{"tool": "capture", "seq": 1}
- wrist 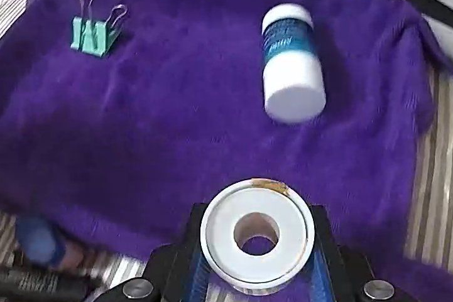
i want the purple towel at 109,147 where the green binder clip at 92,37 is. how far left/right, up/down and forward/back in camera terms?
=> 0.039 m to the left; 0.086 m up; 0.052 m forward
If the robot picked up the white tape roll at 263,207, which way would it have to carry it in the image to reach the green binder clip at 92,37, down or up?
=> up
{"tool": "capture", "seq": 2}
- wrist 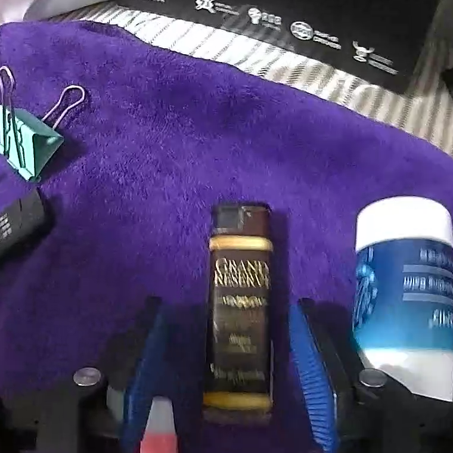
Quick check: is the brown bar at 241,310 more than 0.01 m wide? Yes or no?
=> yes
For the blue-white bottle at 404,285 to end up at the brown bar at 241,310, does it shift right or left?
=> left
